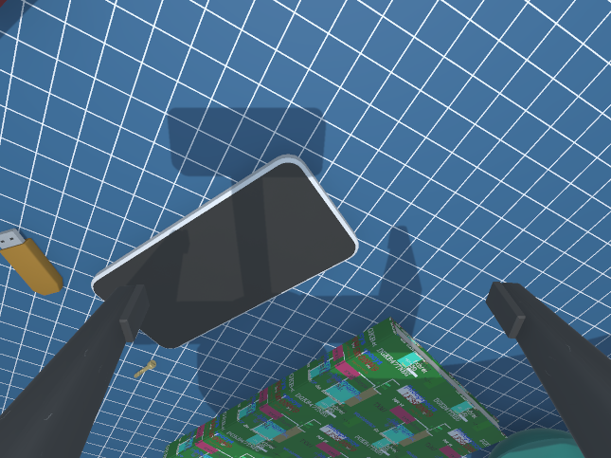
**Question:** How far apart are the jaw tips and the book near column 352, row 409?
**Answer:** 21.0 centimetres.

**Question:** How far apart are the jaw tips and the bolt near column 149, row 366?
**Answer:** 20.8 centimetres.

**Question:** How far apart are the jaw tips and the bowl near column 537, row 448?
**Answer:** 35.3 centimetres.

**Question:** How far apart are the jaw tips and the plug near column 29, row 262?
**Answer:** 19.3 centimetres.

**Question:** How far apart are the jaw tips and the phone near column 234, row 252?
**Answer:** 10.5 centimetres.

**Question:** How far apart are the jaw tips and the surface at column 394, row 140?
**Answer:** 10.5 centimetres.

